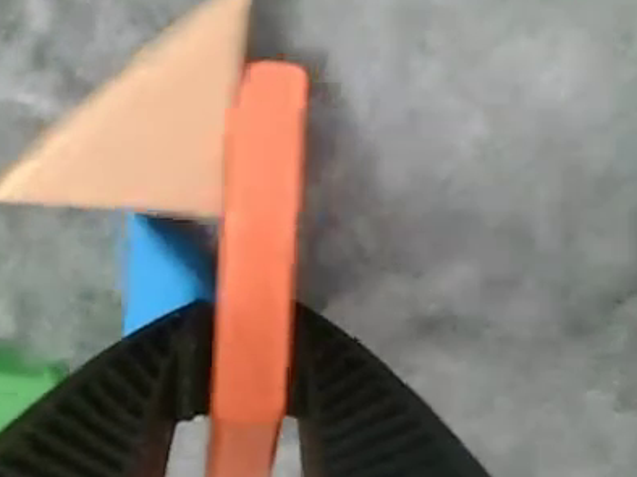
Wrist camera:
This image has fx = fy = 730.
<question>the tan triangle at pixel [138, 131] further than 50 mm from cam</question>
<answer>Yes</answer>
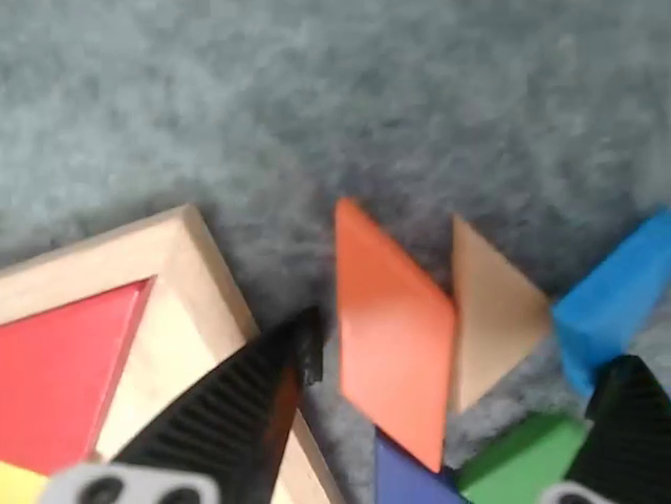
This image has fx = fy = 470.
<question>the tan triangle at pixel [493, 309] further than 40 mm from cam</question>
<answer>Yes</answer>
